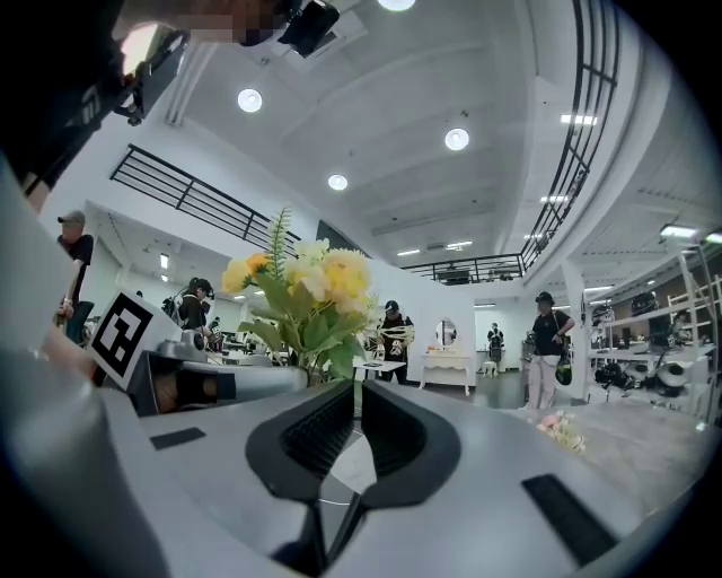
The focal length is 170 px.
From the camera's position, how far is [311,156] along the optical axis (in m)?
3.92

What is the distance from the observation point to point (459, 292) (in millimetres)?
3531

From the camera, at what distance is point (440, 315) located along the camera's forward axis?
354.2 centimetres

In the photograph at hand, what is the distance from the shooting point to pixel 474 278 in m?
4.97

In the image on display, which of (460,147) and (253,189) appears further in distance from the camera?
(253,189)

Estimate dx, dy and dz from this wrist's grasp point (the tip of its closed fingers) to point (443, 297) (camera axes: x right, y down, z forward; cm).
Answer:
(186.1, 7.9, 352.5)

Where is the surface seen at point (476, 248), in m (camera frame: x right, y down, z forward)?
(5.663, -2.106, 7.367)

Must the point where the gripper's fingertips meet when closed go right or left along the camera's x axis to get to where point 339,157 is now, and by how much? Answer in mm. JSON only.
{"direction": "left", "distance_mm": 623}

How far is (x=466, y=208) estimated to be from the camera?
5434 mm

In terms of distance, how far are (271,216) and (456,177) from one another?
215.12 inches

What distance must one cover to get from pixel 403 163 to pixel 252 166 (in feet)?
13.50

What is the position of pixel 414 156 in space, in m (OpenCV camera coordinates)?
(1.467, -3.753, 3.900)

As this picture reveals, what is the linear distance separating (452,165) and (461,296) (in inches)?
150.58

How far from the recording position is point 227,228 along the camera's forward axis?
2899mm

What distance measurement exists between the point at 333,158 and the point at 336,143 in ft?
1.50

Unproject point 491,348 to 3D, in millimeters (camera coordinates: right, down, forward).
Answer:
(3704, 1619, 4068)

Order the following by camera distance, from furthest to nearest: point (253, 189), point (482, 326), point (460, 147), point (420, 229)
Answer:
1. point (420, 229)
2. point (482, 326)
3. point (253, 189)
4. point (460, 147)

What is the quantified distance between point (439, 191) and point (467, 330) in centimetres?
453.5

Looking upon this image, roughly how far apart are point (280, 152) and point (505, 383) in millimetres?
8181

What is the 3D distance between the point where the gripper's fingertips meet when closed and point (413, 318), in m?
3.85

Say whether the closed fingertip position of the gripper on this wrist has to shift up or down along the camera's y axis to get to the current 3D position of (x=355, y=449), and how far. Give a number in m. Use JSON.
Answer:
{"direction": "down", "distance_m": 0.400}

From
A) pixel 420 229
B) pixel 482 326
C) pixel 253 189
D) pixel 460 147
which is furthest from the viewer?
pixel 420 229

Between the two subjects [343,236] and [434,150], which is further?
[343,236]

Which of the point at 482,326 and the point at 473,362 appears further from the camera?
the point at 482,326

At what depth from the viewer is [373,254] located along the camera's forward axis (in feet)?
23.46

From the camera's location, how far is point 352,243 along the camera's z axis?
20.072 ft

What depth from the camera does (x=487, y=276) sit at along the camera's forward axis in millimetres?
4762
